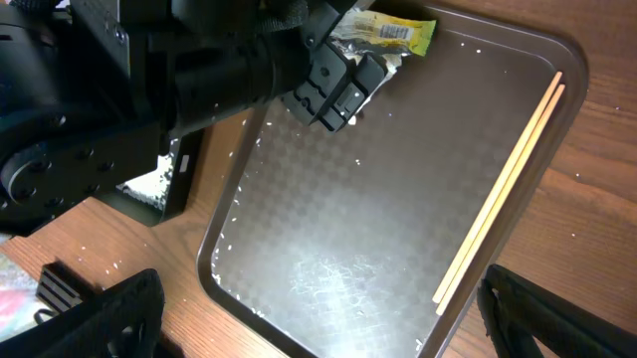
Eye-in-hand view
Prompt: Roughly how far is the point at (435, 17) from the point at (467, 242) in the actual scene?
Response: The point at (467, 242) lies at a distance from the point at (435, 17) of about 224mm.

Prompt: Range to the point at (79, 271)?
Response: The point at (79, 271) lies at roughly 535mm from the camera.

Prompt: Does the camera see the point at (85, 333) from a shorter distance than the point at (467, 242)? Write 1 for yes and 0 for no.
Response: 1

